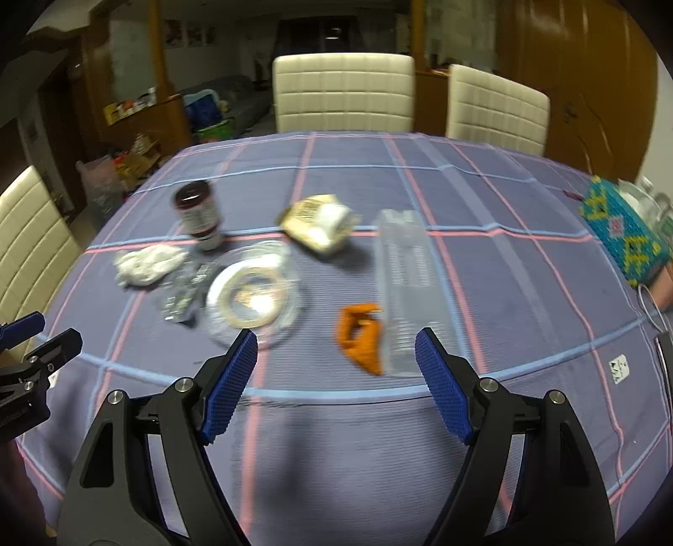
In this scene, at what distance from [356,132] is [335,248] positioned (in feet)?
1.31

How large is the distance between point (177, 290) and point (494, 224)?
1.186ft

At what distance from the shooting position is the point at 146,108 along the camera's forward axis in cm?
145.9

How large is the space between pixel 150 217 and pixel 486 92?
0.86 m

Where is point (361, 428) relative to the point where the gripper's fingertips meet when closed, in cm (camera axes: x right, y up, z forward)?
(1.4, -6.1, 0.9)

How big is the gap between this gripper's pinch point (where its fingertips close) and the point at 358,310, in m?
0.05

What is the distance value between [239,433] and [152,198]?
0.41 m

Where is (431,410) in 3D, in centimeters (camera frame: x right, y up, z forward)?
(6.2, -9.1, 14.2)

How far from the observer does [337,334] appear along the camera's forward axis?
0.19 metres

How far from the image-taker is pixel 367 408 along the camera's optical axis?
147 millimetres

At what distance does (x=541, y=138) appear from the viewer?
578mm

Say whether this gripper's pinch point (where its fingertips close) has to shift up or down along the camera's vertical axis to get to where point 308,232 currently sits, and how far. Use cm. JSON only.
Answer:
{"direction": "up", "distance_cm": 6.9}

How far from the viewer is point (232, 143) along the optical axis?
506 millimetres

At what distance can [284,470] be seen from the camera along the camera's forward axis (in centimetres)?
11.8

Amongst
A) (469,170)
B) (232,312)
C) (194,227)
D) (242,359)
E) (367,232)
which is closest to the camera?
(242,359)

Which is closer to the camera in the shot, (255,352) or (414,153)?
(255,352)

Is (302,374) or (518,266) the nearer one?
(302,374)

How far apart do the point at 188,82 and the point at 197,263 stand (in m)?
4.23

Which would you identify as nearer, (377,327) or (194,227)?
(377,327)

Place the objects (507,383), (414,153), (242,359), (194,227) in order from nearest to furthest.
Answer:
(242,359) < (507,383) < (194,227) < (414,153)

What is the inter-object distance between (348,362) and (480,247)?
0.617 feet

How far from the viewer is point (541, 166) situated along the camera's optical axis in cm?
45.3

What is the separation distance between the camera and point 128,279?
20.6 centimetres

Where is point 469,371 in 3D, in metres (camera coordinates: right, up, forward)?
(0.049, -0.038, 0.081)

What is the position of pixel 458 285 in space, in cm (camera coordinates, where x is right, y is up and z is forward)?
(11.0, -1.5, 21.4)

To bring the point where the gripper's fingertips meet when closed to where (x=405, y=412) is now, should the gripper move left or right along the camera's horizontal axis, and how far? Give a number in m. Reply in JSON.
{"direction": "right", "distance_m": 0.043}

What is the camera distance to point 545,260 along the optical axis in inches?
9.26
